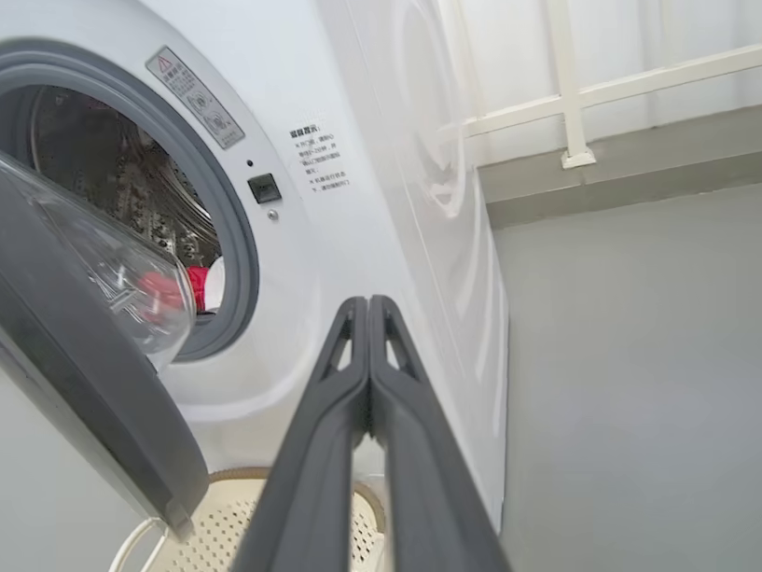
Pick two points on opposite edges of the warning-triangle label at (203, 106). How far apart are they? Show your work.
Physical span ≈ 8.2 cm
Endpoints: (155, 54), (237, 142)
Apparent span = √((237 - 155)² + (142 - 54)²) = 120 px
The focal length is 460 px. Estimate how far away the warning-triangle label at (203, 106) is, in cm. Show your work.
Distance = focal length · physical span / apparent span = 460 · 8.2 / 120 = 31.4 cm
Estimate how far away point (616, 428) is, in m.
0.59
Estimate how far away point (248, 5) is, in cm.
26.8
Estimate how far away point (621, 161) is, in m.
1.04
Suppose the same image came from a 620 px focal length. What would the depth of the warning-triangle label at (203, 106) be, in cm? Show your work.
Distance = focal length · physical span / apparent span = 620 · 8.2 / 120 = 42.4 cm
